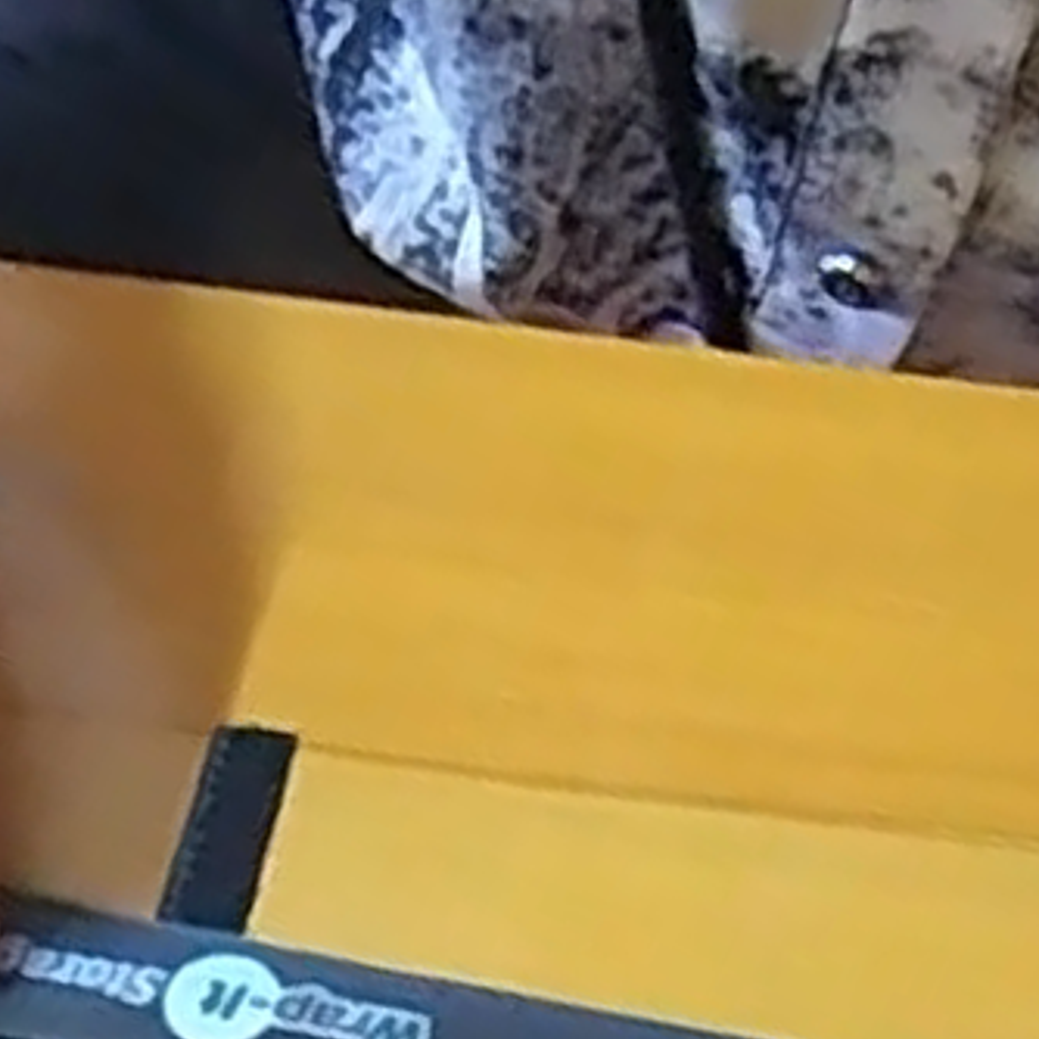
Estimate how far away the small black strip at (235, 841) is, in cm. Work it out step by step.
Edge pixels: (257, 726), (200, 928)
Physical size: about 2.5 cm
Apparent size = sqrt((257 - 200)^2 + (928 - 726)^2) = 210 px
Focal length: about 2060 px
Distance from the camera = focal length * physical size / apparent size = 2060 * 2.5 / 210 = 24.5 cm
